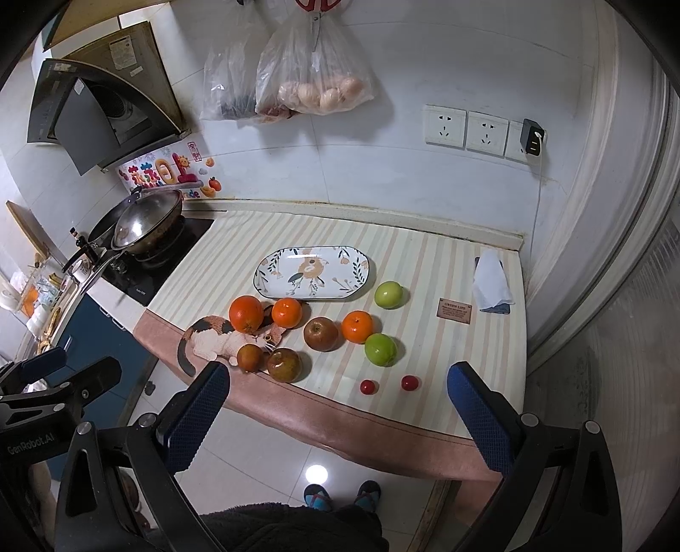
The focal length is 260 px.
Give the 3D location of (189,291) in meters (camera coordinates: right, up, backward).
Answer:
(-0.423, -0.007, -0.662)

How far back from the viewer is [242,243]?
2.454 feet

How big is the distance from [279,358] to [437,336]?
0.987ft

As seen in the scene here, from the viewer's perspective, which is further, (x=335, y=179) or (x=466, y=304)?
(x=335, y=179)

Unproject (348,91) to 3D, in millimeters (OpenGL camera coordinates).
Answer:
(18, 360, -382)

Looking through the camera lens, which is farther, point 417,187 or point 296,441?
point 296,441

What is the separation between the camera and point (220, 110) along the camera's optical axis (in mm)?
426

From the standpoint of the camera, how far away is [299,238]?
2.358 feet

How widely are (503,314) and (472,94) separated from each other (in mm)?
457

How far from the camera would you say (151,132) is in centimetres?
56.4

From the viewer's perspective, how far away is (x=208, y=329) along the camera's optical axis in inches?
22.48

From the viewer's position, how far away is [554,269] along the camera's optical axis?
1.388 ft

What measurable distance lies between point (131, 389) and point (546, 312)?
2.049 metres

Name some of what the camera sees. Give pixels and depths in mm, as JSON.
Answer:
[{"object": "oval flowered plate", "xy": [314, 272], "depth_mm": 622}, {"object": "tissue", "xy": [491, 285], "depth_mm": 492}, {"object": "largest", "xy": [246, 313], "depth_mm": 507}]

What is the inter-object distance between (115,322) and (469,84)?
47.18 inches

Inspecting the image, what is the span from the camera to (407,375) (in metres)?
0.446

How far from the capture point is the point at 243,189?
800 mm

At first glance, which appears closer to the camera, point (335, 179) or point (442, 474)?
point (442, 474)
